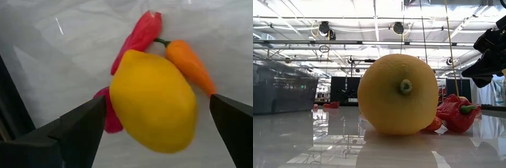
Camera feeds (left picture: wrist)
Question: Using the camera on the wrist, should the hand be nudged up or down to point right at the orange chili located at 191,67? Tell me briefly.
Answer: Up from the camera's view.

Question: Closer to the jaws, the fruit located at 152,100 or is it the red chili located at 139,38? Tell me briefly.
Answer: closer: the fruit

Question: Where does the orange chili located at 191,67 sit laterally compared with the fingertips? Tell me briefly.
Answer: It comes to 0.022 m right.

Question: What distance along the pointing axis separates the jaws from the orange chili located at 191,67? Tell me briefly.
Answer: Something like 0.009 m.

